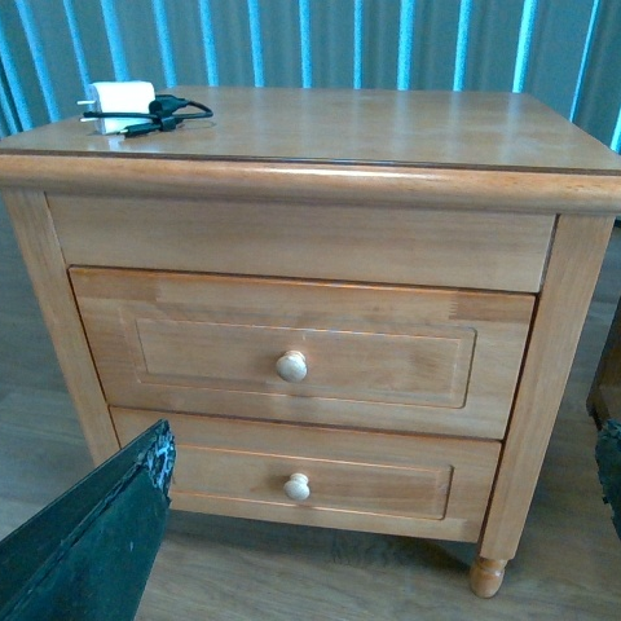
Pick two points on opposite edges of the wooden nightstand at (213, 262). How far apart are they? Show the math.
Actual size ≈ 44.9 cm
Endpoints: (7, 203), (569, 364)
Size in the image = √((569 - 7)² + (364 - 203)²) = 585 px
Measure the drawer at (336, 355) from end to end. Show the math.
Actual size ≈ 36.6 cm
Endpoints: (88, 339), (519, 367)
Size in the image = √((519 - 88)² + (367 - 339)²) = 432 px
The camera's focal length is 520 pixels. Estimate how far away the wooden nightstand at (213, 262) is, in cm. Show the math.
Distance = focal length × actual size / size in the image = 520 × 44.9 / 585 = 39.9 cm
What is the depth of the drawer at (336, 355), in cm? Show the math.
Distance = focal length × actual size / size in the image = 520 × 36.6 / 432 = 44.1 cm
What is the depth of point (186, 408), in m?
0.483
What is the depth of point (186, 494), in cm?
55.2
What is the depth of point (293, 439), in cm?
48.6
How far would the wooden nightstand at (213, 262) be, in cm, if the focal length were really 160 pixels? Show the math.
Distance = focal length × actual size / size in the image = 160 × 44.9 / 585 = 12.3 cm
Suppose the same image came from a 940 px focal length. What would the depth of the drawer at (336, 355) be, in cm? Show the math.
Distance = focal length × actual size / size in the image = 940 × 36.6 / 432 = 79.6 cm
